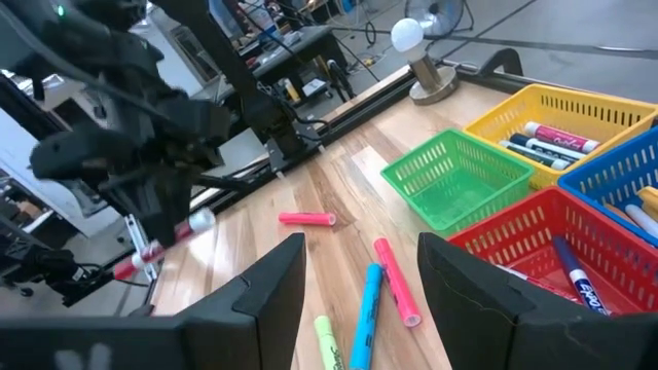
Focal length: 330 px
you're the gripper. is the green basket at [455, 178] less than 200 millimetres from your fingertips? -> No
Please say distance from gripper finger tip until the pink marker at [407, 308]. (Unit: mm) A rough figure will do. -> 240 millimetres
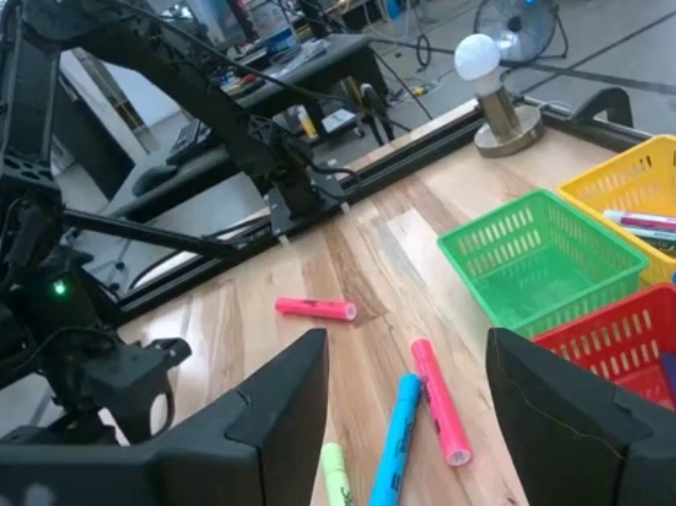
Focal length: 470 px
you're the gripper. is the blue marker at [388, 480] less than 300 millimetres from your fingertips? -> Yes
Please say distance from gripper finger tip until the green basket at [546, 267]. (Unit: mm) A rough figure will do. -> 368 millimetres
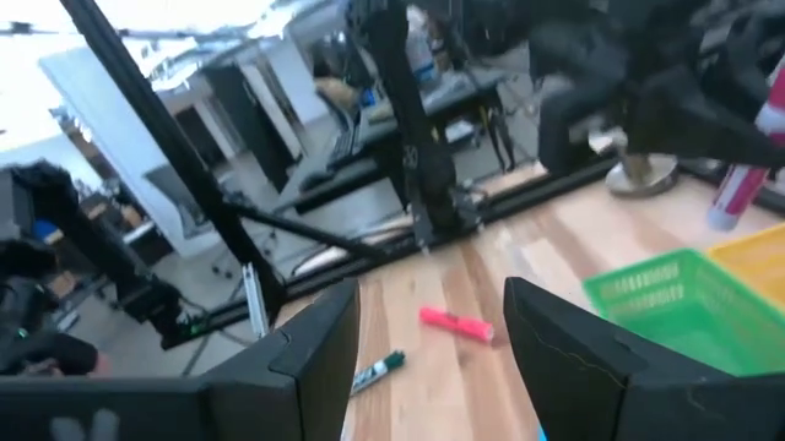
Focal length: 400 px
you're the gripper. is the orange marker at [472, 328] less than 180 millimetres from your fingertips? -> No
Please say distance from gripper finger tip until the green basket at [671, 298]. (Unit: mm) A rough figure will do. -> 408 millimetres
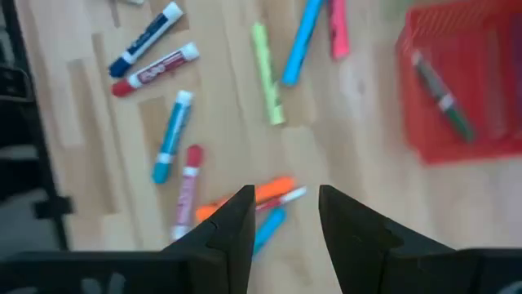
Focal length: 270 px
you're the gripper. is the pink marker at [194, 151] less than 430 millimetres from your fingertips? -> Yes
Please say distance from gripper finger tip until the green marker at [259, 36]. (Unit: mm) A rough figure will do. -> 248 millimetres
